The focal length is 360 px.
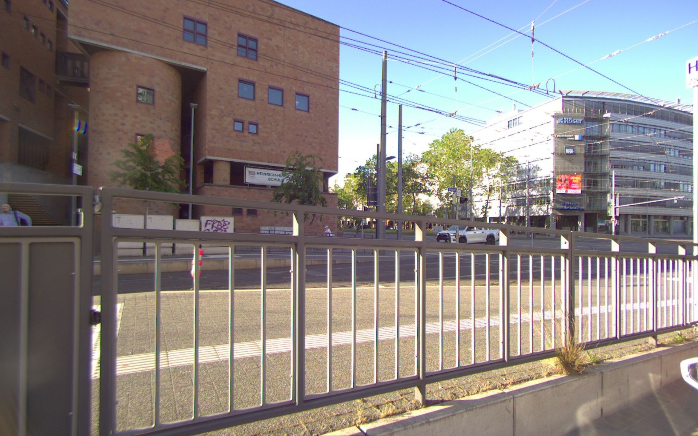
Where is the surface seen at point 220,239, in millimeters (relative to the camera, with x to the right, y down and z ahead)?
(-4949, 690, 13462)

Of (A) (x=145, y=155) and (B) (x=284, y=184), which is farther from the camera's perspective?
(B) (x=284, y=184)

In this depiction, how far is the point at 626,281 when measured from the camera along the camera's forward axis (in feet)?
10.4

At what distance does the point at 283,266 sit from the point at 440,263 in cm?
557

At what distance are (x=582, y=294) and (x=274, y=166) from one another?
1100 inches

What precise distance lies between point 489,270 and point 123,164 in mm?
19995

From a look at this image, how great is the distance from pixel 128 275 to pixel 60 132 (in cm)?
3427

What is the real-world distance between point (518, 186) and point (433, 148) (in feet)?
63.9

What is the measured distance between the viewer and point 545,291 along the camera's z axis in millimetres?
6291

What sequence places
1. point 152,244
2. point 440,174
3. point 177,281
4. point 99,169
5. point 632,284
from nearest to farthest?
1. point 632,284
2. point 177,281
3. point 152,244
4. point 99,169
5. point 440,174

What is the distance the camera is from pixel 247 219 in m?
29.7

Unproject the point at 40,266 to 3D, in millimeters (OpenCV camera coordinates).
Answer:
(-7533, 1071, 8677)

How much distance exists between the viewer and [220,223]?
44.2 ft

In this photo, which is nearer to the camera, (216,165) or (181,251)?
(181,251)

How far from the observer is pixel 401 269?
10.8 m

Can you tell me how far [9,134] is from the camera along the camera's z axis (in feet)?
85.1

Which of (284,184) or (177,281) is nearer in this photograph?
(177,281)

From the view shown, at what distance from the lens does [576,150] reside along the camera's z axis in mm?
65362

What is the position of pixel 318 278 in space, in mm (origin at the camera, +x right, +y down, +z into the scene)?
(-835, 1392, 8936)

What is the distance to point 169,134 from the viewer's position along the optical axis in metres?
27.3

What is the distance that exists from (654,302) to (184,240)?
1297cm

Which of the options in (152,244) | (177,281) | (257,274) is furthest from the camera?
(152,244)

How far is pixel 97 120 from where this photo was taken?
24982 millimetres
